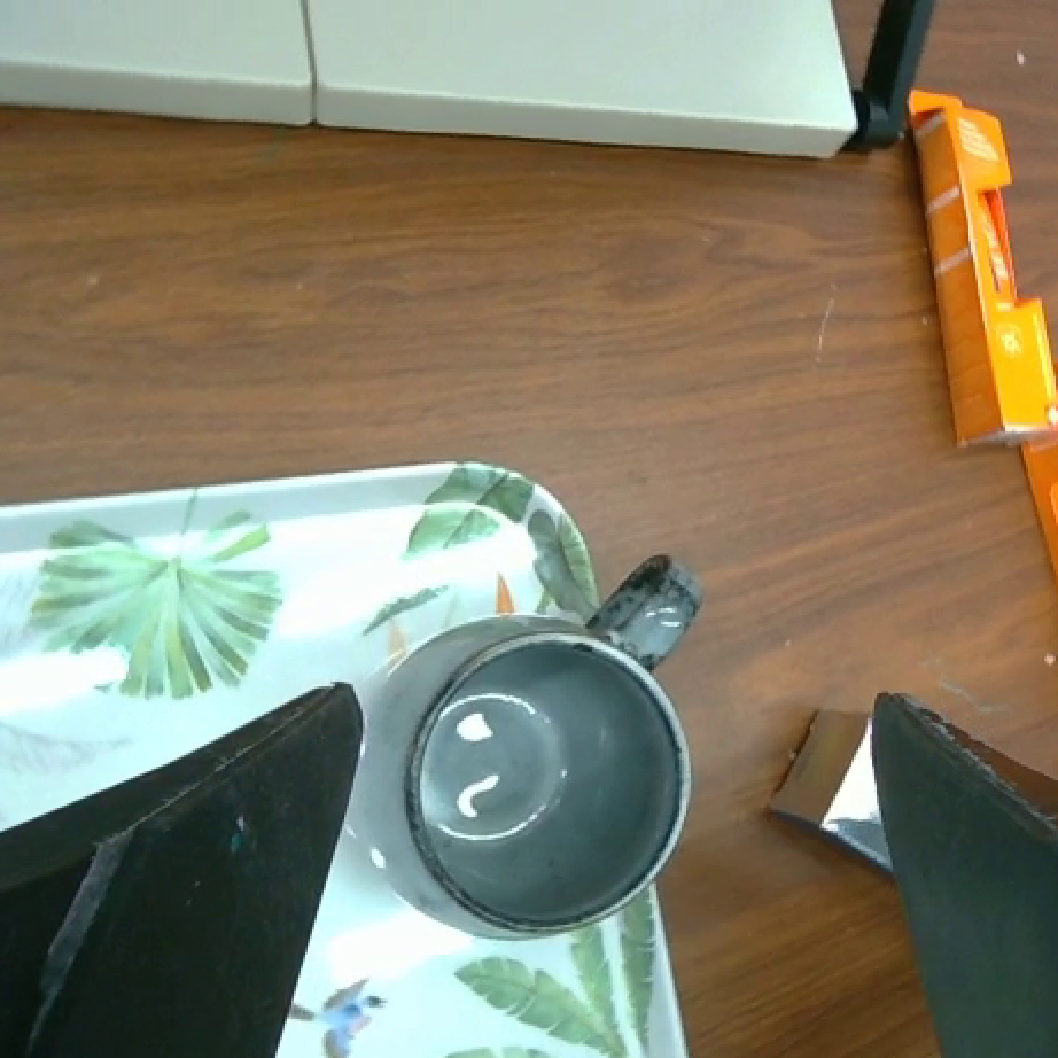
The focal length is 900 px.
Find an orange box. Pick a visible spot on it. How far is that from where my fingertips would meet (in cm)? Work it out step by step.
Where the fingertips would meet: at (612, 706), depth ≈ 14.8 cm
Orange box: at (997, 345), depth ≈ 40.7 cm
Forward = object depth - fingertip depth = 40.7 - 14.8 = 25.9 cm
Right of the fingertips ≈ 16.1 cm
Down from the fingertips ≈ -12.2 cm
Distance = sqrt(forward^2 + right^2 + down^2) = sqrt(25.9^2 + 16.1^2 + (-12.2)^2) = 32.8 cm
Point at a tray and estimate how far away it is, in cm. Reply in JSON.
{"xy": [154, 618], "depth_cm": 28.5}
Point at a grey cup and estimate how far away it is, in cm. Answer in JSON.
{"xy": [522, 774], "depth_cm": 31.6}
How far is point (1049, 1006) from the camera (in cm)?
8.1
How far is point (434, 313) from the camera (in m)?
0.340
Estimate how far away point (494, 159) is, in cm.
35.9
